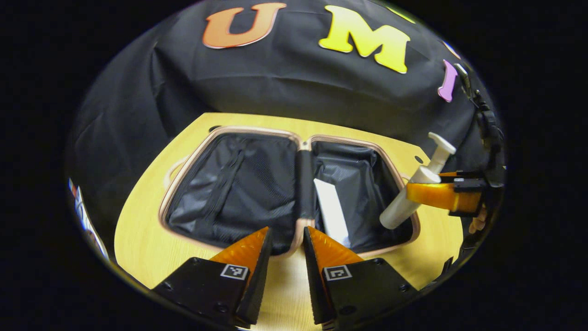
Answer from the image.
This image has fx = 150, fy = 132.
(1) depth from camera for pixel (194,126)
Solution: Looks like 396 mm.
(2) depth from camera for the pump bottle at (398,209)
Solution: Looks like 177 mm.
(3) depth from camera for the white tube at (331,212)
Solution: Looks like 238 mm.
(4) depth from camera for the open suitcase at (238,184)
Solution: Looks like 226 mm.
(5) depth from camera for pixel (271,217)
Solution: Looks like 192 mm.
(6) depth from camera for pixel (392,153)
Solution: Looks like 488 mm.
